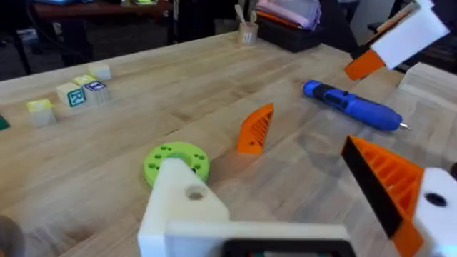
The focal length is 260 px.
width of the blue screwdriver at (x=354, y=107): 44 millimetres
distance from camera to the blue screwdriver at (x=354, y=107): 532 millimetres
